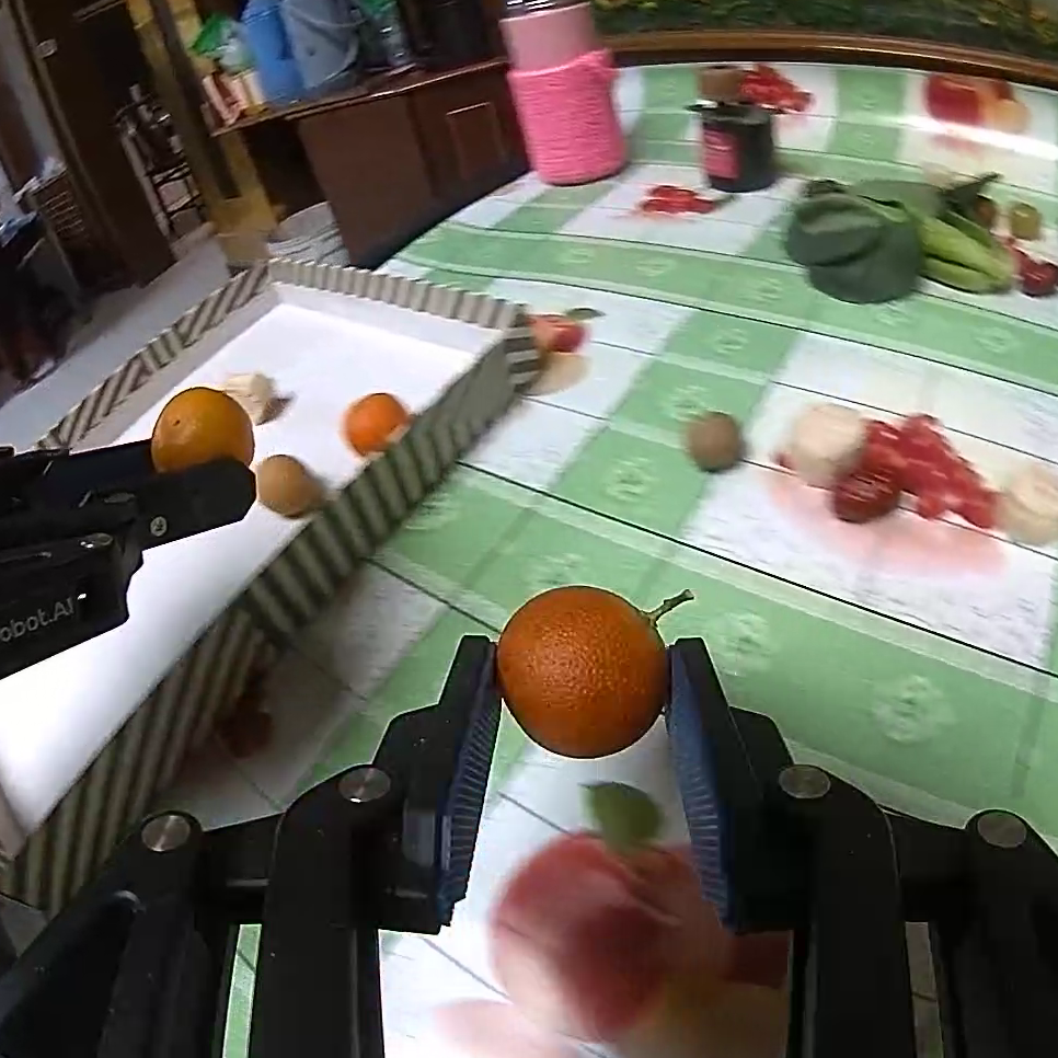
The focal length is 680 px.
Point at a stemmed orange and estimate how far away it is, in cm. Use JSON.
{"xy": [583, 673], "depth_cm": 10.4}
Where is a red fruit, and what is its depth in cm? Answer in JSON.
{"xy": [867, 497], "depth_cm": 21.8}
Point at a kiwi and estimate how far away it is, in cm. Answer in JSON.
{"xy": [714, 439], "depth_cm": 24.6}
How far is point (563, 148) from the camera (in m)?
0.479
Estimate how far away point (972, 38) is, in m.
0.850
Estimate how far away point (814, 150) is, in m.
0.483
